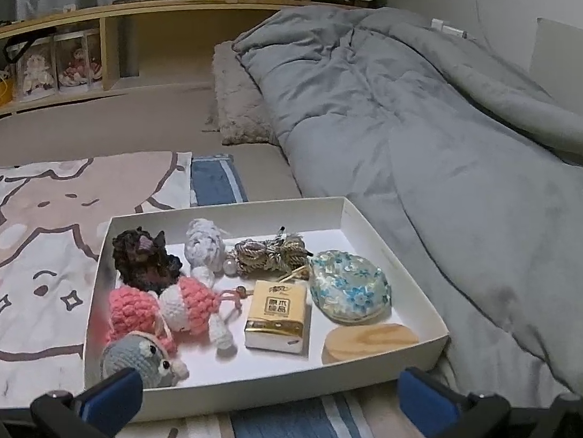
Comparing how far the white box seen at 396,282 and the grey mouse seen at 141,356 are from the camera, the farther is the white box.
The tissue pack seen at 278,323 is approximately six centimetres in width.
Seen from the camera, the floral pouch seen at 348,288 lies at a depth of forty-one centimetres.
